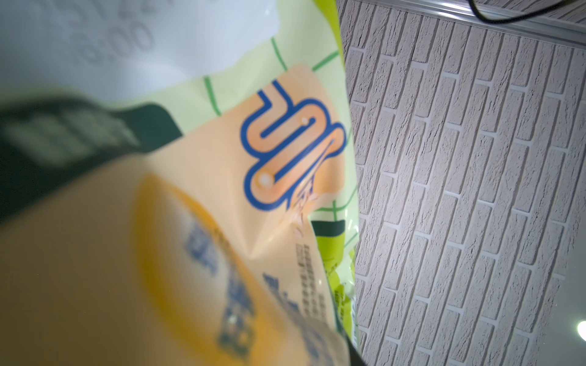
Please report the distance between the lens and pixel (x=500, y=257). Answer in centimeters. -> 55.2 centimeters
Please report the distance between the lens and pixel (x=389, y=34). Answer in centimeters. -> 59.9 centimeters
Find the depth of pixel (x=466, y=162). Answer in centimeters. -> 56.5 centimeters
